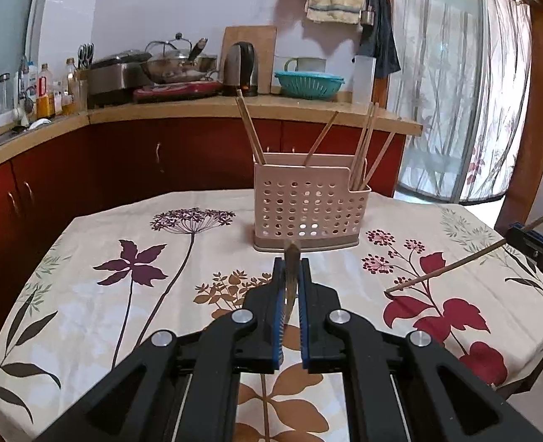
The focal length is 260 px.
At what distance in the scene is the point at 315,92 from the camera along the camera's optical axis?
90.5 centimetres

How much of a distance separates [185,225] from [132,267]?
0.139m

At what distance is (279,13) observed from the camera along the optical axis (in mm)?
937

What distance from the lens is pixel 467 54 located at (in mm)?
1010

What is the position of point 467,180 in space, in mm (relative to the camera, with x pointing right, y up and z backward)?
(1411, 269, -1452)

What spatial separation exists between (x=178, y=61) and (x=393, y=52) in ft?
3.099

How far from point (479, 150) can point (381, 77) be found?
1.059 metres

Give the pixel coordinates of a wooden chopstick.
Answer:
(291, 289)

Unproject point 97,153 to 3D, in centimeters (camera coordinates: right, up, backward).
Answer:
(-66.6, 24.0, -78.8)

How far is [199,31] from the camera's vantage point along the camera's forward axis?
1.005 m

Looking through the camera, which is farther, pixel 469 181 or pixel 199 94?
pixel 469 181

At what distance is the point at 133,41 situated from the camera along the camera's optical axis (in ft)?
3.373

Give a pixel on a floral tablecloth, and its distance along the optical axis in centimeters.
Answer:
(134, 310), 29.0 centimeters

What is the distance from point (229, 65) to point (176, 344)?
3.406 ft

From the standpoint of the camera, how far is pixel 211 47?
1046 millimetres

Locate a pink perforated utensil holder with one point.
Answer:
(309, 205)

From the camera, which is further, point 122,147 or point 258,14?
point 258,14

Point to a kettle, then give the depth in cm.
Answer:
(242, 69), 85.6 cm

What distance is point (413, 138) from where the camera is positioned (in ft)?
4.483

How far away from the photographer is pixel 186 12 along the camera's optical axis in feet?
3.118

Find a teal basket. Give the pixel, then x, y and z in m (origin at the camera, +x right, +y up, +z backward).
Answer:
[309,84], at (0.140, 0.520, -0.875)

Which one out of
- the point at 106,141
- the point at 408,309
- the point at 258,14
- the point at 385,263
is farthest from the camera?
the point at 258,14
